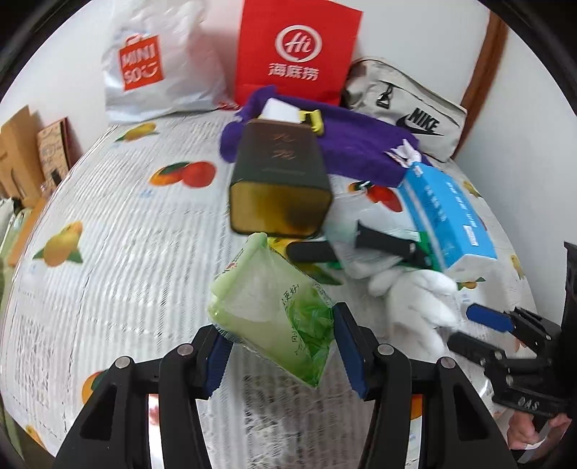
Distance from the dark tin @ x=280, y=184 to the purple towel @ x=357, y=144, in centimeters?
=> Close to 27.1 centimeters.
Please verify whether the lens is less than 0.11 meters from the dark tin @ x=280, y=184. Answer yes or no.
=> no
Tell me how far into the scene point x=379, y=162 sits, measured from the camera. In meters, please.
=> Depth: 0.261 meters.
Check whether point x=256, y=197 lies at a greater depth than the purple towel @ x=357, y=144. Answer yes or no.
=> no
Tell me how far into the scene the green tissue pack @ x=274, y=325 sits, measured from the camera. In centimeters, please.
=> 9.3 centimeters from the camera.
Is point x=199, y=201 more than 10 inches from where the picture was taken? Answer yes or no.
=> no
